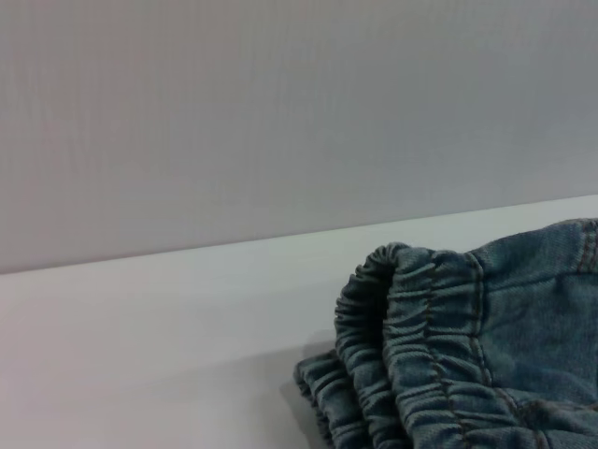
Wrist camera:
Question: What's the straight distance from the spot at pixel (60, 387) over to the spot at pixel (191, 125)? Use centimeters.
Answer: 18.3

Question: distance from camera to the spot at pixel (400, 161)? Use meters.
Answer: 0.458

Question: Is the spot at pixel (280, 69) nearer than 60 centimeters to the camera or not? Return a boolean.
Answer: True

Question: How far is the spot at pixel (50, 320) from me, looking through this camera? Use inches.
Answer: 14.4

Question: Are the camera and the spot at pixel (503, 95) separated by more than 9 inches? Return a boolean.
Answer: True

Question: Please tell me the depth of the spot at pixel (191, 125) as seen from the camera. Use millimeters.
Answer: 388

